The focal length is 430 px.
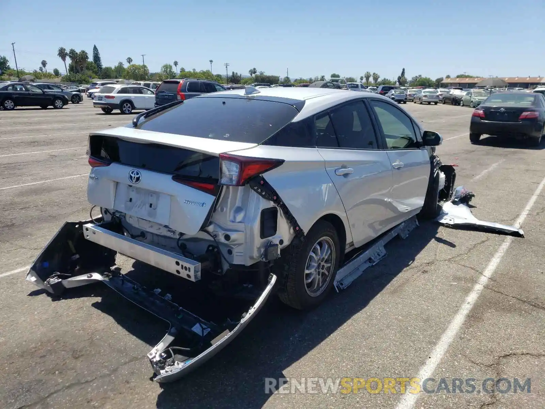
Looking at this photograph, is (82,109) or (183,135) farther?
(82,109)

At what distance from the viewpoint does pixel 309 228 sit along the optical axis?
339 cm

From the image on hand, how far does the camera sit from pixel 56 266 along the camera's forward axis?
12.9ft

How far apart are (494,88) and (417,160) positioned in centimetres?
5368

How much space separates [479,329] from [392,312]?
27.7 inches

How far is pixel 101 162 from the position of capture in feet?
11.9

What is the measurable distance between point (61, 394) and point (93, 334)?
66cm

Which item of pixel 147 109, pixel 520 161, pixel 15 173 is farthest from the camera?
pixel 147 109

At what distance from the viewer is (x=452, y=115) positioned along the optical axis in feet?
92.4

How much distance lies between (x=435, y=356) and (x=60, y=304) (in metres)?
3.14

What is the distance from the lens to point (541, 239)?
5.70 meters

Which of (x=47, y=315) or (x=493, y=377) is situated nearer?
(x=493, y=377)

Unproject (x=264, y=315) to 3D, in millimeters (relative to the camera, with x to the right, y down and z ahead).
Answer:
(-69, 955, 3719)

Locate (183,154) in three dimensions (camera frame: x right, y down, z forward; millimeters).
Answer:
(-652, -363, 3172)

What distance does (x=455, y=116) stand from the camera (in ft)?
91.7

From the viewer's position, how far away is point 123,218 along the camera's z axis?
3686 mm

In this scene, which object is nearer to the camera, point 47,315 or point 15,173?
point 47,315

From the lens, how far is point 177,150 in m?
3.20

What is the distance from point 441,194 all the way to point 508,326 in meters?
3.67

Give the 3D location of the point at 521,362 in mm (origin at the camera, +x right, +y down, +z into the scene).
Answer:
(1844, 1166, 3205)

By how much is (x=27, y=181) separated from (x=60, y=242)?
498 centimetres

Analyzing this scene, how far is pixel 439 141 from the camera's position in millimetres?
5324

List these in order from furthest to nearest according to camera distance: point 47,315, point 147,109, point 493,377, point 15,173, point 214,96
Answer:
point 147,109, point 15,173, point 214,96, point 47,315, point 493,377
